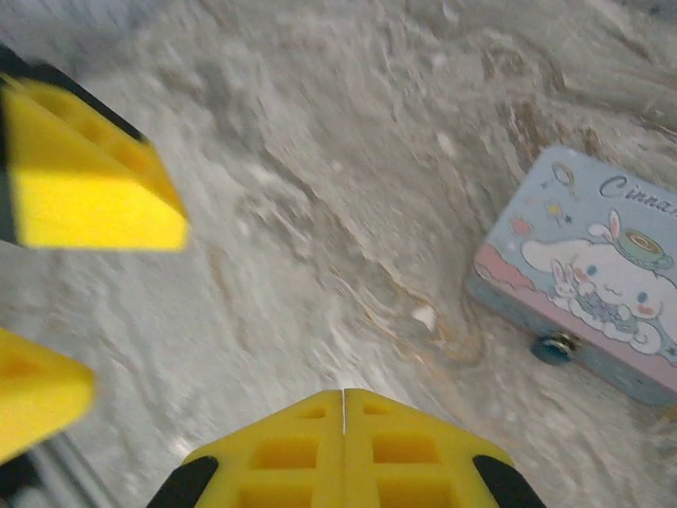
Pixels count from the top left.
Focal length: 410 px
Estimate how far from the lens the cartoon-lidded tin seen at (x=592, y=275) is. 28.6 cm
The padlock seen at (x=552, y=347) or pixel (x=280, y=139): which one is farther away from the camera? pixel (x=280, y=139)
In this picture, how far from the camera is pixel (x=243, y=212)? 43.2 cm
